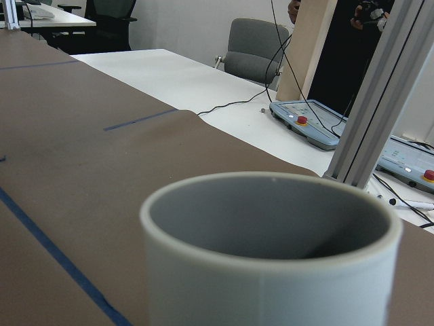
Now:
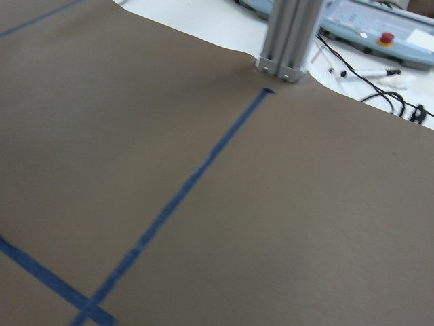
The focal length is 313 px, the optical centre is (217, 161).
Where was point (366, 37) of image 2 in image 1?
[410, 171]
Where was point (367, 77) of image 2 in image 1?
[417, 208]
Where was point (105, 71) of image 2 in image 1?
[190, 168]
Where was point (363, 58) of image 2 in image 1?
[408, 189]
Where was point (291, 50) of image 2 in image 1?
[356, 173]
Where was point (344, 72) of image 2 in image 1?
[393, 200]
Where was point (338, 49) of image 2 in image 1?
[383, 178]
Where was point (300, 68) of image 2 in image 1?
[364, 189]
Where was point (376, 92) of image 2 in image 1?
[428, 222]
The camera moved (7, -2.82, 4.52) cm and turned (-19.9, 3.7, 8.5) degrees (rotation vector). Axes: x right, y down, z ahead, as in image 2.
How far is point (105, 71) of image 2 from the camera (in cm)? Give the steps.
In image 1: (190, 168)
Lens distortion: small
Corrected for the turn = (190, 168) rotated by (19.9, -3.7, -8.5) degrees = (160, 61)
Shift in x = 160 - 105 = 55 px
Pixels from centre = 160 - 217 = -57 px
Depth = (focal length * move right - pixels from centre * move ahead) / shift = (313 * 7 - (-57) * 4.52) / 55 = (2191 - (-257.64)) / 55 = 2448.64 / 55 = 44.5 cm
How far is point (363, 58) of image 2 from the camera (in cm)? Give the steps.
In image 1: (408, 189)
Lens distortion: small
Corrected for the turn = (408, 189) rotated by (19.9, -3.7, -8.5) degrees = (383, 52)
Shift in x = 383 - 363 = 20 px
Pixels from centre = 383 - 217 = 166 px
Depth = (focal length * move right - pixels from centre * move ahead) / shift = (313 * 7 - 166 * 4.52) / 20 = (2191 - 750.32) / 20 = 1440.68 / 20 = 72.0 cm
